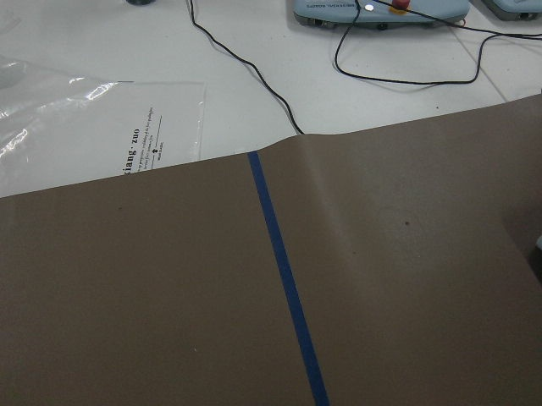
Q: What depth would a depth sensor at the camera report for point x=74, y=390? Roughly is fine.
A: 289 mm
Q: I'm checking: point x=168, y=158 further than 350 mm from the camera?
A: Yes
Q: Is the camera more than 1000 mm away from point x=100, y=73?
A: No
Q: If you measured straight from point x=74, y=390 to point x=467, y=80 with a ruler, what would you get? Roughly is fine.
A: 648 mm
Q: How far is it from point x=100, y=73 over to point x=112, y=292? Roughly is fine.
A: 428 mm
